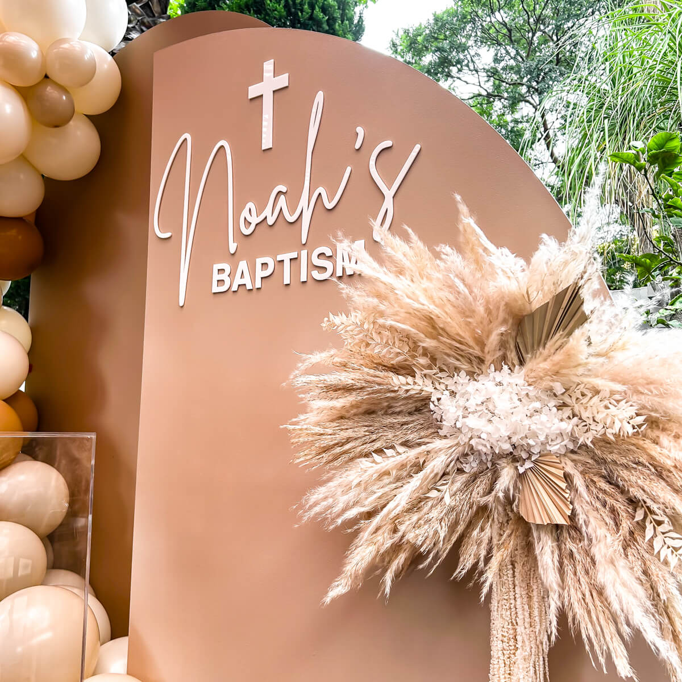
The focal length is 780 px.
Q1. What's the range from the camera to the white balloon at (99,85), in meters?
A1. About 2.48m

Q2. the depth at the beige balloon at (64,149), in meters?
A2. About 2.47m

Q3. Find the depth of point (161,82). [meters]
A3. About 2.26m

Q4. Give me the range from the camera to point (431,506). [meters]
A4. About 1.56m

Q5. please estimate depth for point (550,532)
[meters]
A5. About 1.54m

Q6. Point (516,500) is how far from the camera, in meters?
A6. About 1.57m

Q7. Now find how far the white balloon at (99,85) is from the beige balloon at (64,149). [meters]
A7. About 0.23m

